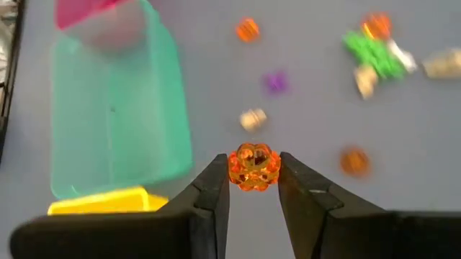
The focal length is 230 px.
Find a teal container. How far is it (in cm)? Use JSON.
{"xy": [122, 147], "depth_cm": 28.7}
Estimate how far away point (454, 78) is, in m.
0.194
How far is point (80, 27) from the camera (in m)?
0.273
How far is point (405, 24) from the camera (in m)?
0.215
